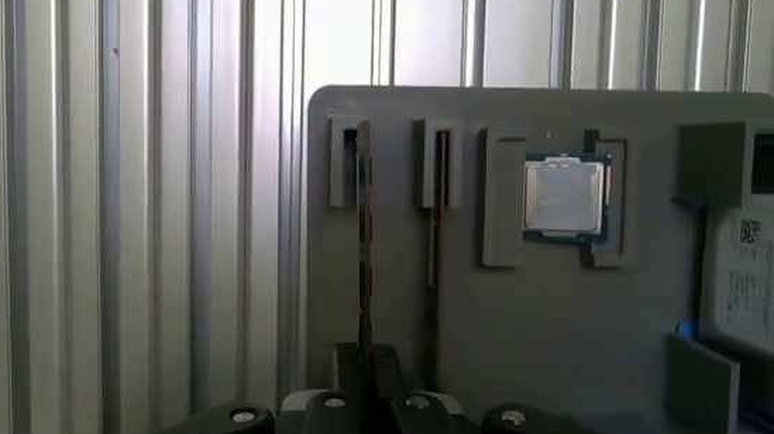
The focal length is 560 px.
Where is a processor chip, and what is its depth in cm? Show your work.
Pixel: (566, 186)
Endpoints: (565, 241), (567, 154)
Size in the image = √((567 − 565)² + (241 − 154)²) = 87 px
Real size ≈ 3.6 cm
Depth = focal length × real size / size in the image = 560 × 3.6 / 87 = 23.2 cm
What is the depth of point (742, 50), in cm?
24.3
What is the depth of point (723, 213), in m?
0.225
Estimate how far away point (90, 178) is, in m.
0.239
